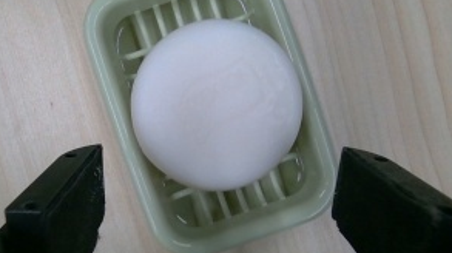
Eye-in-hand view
### Which is it in the photo: is the green soap dish at pixel (105,8) up or down from the round white soap bar?
up

### I need the round white soap bar at the green soap dish at pixel (105,8). Do I move it left or right in the picture?
left

### Please say whether the round white soap bar is narrow enough for gripper fingers that open to 6 inches. Reply YES or NO.
YES.

